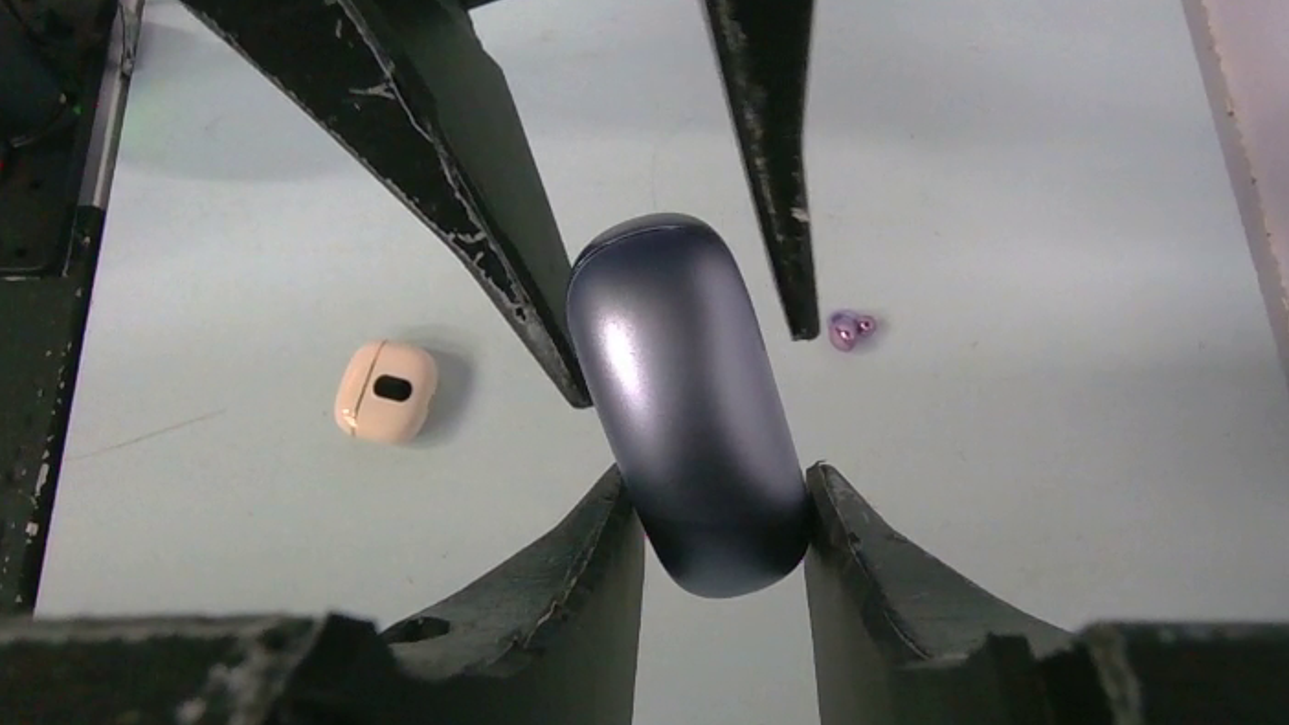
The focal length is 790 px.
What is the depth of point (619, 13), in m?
0.514
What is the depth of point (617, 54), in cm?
50.5
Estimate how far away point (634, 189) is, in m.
0.478
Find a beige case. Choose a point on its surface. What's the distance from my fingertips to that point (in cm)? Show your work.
Where the fingertips would meet: at (727, 481), depth ~ 14.9 cm
Beige case: at (384, 395), depth ~ 40.0 cm
Ahead = object depth - fingertip depth = 40.0 - 14.9 = 25.1 cm
Right of the fingertips ~ -17.5 cm
Down from the fingertips ~ -1.5 cm
Straight-line distance = sqrt(ahead**2 + right**2 + down**2) = sqrt(25.1**2 + (-17.5)**2 + (-1.5)**2) = 30.6 cm
